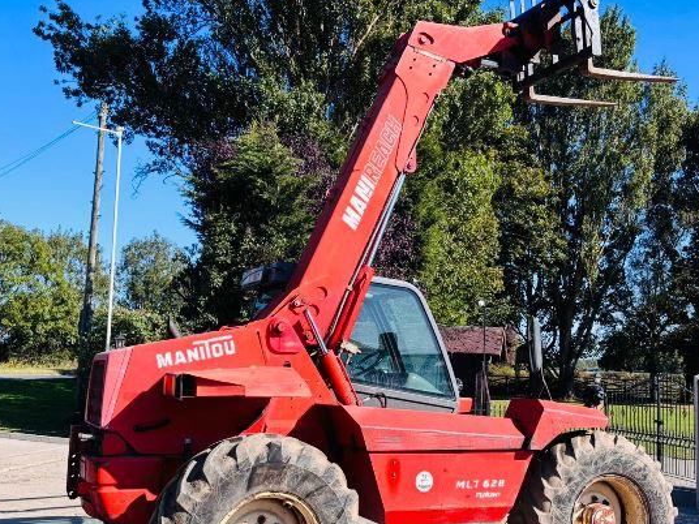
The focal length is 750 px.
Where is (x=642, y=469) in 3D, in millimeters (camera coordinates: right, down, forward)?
(2284, 1622, 5651)

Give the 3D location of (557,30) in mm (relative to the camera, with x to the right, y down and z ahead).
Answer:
(1756, -1948, 6324)

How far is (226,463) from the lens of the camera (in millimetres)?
4461

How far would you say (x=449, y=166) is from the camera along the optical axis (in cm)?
2348

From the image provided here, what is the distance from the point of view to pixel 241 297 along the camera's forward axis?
56.9ft

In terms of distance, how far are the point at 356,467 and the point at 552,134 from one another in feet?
102

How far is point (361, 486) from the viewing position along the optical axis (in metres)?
5.11

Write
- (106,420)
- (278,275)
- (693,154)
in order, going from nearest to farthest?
(106,420) < (278,275) < (693,154)

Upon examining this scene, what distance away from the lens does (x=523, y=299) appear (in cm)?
3516

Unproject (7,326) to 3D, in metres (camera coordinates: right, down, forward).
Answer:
(-24.05, 4.59, 53.57)

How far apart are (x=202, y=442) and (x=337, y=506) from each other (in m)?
1.16

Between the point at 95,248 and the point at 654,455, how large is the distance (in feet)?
62.3

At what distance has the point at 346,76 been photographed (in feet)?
77.0

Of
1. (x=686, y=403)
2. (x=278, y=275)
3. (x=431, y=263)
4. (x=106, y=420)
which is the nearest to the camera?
(x=106, y=420)

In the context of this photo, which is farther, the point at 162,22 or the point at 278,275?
the point at 162,22

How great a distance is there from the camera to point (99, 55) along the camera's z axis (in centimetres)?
2462

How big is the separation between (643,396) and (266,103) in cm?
1231

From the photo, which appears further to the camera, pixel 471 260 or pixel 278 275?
pixel 471 260

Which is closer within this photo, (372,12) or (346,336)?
(346,336)

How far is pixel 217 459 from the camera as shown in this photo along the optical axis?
446 centimetres

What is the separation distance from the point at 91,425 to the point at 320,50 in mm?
19780

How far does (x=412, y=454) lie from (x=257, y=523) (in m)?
1.15

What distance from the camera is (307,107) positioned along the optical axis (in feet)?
68.7
